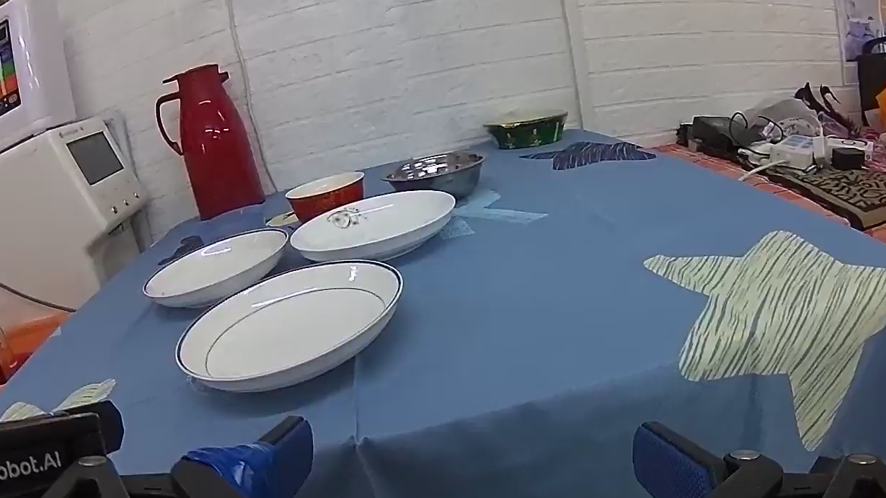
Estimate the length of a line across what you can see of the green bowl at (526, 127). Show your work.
True size ≈ 13.4 cm
Opposite edges: (493, 138), (564, 127)
Size in the image = √((564 - 493)² + (138 - 127)²) = 72 px
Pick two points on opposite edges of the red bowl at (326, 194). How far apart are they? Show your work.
True size ≈ 9.9 cm
Opposite edges: (291, 208), (363, 179)
Size in the image = √((363 - 291)² + (208 - 179)²) = 78 px
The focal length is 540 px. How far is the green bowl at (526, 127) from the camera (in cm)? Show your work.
Depth = focal length · true size / size in the image = 540 · 13.4 / 72 = 100.5 cm
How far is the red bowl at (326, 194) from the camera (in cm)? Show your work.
Depth = focal length · true size / size in the image = 540 · 9.9 / 78 = 68.5 cm
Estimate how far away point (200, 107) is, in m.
0.87
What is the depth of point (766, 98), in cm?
117.1
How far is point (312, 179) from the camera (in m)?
1.06
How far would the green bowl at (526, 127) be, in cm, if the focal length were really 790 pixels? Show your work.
Depth = focal length · true size / size in the image = 790 · 13.4 / 72 = 147.0 cm
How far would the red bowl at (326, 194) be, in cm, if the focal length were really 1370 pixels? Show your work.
Depth = focal length · true size / size in the image = 1370 · 9.9 / 78 = 173.9 cm
